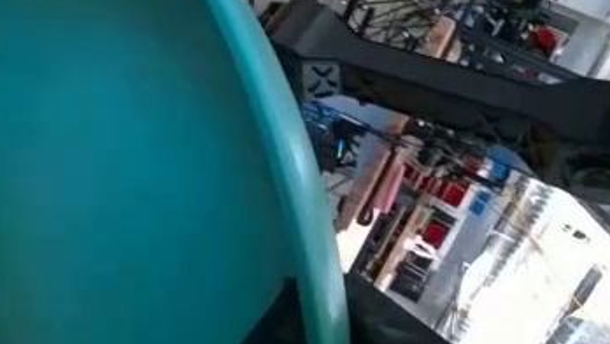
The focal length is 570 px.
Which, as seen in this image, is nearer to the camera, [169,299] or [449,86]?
[169,299]

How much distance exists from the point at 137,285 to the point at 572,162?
353 mm

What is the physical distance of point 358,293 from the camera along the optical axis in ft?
0.313

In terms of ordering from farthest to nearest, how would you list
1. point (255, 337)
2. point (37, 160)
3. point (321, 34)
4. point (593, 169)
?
point (321, 34)
point (593, 169)
point (37, 160)
point (255, 337)

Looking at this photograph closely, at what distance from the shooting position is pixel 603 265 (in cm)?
467.2

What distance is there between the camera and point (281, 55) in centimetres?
47.9

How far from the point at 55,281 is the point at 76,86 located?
0.056 meters

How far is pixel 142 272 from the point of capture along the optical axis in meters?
0.140

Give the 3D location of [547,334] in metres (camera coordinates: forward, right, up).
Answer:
(4.855, 2.022, -1.363)

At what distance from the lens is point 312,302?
0.078 metres

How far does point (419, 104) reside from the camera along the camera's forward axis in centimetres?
46.2

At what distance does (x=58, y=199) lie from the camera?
6.16 inches

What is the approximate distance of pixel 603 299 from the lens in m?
4.679

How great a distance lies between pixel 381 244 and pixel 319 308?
15.892 feet

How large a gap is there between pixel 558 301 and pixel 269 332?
5.291m

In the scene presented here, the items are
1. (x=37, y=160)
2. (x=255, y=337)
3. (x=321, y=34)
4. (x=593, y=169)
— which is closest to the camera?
(x=255, y=337)

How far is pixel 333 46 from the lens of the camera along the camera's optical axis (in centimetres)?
47.7

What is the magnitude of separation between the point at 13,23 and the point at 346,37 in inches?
13.93

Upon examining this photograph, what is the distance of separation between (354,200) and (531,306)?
3.469 metres

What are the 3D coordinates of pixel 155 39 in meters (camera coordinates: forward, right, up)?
(0.131, -0.035, 0.030)

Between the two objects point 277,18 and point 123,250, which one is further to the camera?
point 277,18

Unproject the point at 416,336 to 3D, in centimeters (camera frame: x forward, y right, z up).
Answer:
(8.0, 1.5, -2.3)

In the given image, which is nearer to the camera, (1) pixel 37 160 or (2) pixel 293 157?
(2) pixel 293 157
